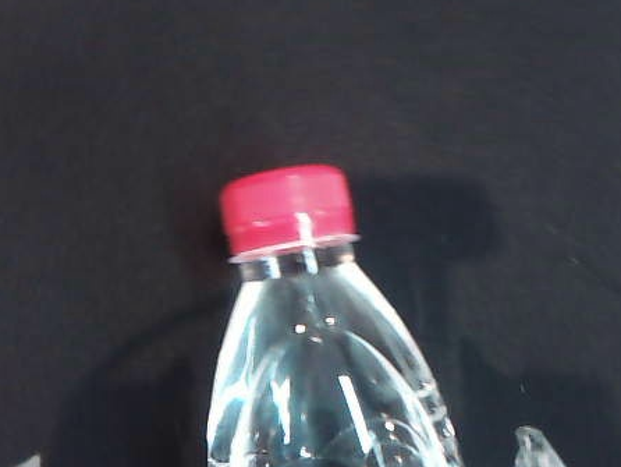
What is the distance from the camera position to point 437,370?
0.19 metres

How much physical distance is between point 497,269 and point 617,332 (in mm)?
42

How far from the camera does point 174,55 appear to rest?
19.4cm

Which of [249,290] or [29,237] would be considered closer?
[249,290]

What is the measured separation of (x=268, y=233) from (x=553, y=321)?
0.10 m

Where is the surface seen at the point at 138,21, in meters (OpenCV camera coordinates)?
(-0.052, -0.064, 0.195)

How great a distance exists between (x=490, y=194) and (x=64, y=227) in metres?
0.13

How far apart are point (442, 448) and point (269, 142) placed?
100 millimetres

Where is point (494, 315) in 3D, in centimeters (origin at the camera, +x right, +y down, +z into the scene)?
(5.6, 2.5, 19.1)

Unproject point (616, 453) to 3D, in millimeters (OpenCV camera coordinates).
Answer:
(93, 67, 190)

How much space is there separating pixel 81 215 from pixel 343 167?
79 mm

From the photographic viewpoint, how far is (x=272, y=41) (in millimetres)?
195

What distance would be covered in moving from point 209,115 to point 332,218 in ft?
0.21

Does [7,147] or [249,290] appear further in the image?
[7,147]

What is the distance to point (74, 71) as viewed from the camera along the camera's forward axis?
0.19 meters

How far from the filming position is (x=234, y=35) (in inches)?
7.66

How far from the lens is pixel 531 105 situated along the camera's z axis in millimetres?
194

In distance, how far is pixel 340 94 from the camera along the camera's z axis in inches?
7.63

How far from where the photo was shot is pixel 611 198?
19.3cm

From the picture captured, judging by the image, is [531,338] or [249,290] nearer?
[249,290]

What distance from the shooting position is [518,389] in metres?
0.19
